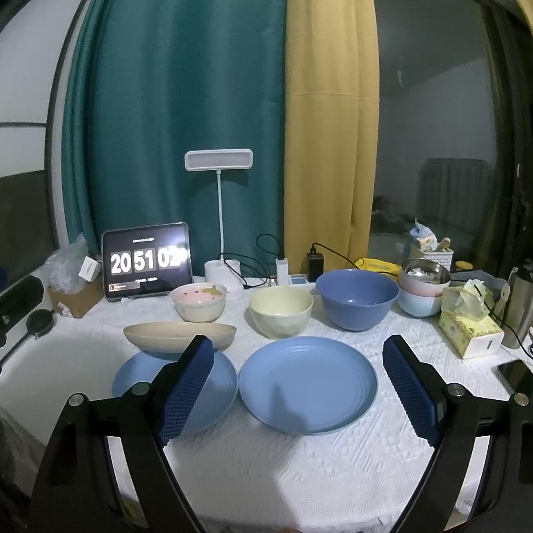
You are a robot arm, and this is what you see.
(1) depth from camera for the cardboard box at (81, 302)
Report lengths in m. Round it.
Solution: 0.43 m
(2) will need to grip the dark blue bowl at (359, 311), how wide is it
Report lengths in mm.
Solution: 127 mm
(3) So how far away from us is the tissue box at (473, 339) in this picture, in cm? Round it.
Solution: 34 cm
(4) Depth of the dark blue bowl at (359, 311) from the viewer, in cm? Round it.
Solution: 42 cm
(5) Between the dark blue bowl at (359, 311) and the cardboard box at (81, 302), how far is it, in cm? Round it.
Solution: 62 cm
